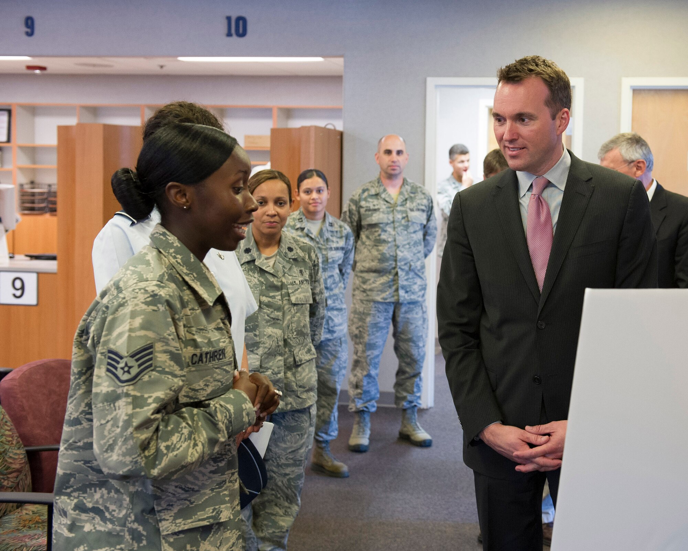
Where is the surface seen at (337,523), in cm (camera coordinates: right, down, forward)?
(-3, 116, 299)

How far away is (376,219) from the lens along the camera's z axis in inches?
167

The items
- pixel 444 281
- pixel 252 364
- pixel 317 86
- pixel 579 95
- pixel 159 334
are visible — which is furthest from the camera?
pixel 317 86

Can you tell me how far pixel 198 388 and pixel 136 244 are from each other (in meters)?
0.81

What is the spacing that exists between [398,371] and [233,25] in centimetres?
286

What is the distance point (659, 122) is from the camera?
184 inches

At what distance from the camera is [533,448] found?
139cm

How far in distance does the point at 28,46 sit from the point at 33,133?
4183 mm

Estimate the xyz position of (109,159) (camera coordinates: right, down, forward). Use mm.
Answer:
(-1575, -781, 4281)

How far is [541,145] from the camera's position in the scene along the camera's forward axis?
1.44m

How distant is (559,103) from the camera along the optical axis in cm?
147

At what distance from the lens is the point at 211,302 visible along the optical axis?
1.10m

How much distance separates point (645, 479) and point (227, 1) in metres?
4.74

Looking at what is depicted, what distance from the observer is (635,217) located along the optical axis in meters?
1.43

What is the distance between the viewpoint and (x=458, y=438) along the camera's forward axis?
420 cm

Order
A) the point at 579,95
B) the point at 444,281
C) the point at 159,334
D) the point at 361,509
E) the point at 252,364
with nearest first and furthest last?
1. the point at 159,334
2. the point at 444,281
3. the point at 252,364
4. the point at 361,509
5. the point at 579,95

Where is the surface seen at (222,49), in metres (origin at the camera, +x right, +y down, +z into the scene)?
(-0.93, -1.72, 4.84)

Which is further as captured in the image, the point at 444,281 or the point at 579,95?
the point at 579,95

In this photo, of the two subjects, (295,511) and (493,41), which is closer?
(295,511)

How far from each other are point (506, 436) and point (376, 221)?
290 centimetres

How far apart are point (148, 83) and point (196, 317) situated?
8.14 m

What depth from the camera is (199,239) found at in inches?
45.1

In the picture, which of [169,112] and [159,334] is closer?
[159,334]
